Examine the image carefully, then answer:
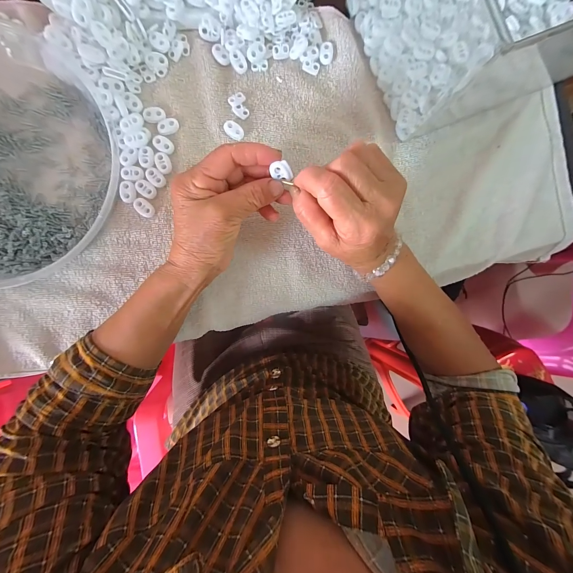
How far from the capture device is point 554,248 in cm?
33.5

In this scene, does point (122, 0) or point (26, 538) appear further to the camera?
point (122, 0)

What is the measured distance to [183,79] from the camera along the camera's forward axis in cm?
28.3

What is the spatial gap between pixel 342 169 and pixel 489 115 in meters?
0.265

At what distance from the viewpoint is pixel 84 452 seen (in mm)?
222

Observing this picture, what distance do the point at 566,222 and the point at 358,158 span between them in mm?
319

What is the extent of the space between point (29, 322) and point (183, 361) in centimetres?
23.0

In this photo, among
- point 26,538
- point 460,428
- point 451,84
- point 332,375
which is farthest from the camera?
point 332,375

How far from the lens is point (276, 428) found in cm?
25.5

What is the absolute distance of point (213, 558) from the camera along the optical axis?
0.164 m

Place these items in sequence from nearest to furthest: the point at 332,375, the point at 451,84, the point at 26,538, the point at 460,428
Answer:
the point at 26,538, the point at 460,428, the point at 451,84, the point at 332,375

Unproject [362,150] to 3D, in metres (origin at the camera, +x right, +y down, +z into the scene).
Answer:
(0.056, -0.100, 0.194)

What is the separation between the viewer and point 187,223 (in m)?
0.212

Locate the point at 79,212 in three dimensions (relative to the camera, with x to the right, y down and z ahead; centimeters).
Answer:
(-21.3, -7.6, 27.1)

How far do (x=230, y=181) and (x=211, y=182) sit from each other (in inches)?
0.94

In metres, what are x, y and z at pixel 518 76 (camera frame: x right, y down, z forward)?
(0.260, -0.235, 0.294)

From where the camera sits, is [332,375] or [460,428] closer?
[460,428]

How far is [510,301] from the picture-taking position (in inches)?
49.37

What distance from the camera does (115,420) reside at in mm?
243

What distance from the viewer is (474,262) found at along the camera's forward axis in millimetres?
317

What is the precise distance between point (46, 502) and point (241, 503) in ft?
0.448

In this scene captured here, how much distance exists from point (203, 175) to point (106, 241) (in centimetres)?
14.9

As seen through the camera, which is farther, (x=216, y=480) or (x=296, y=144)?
(x=296, y=144)
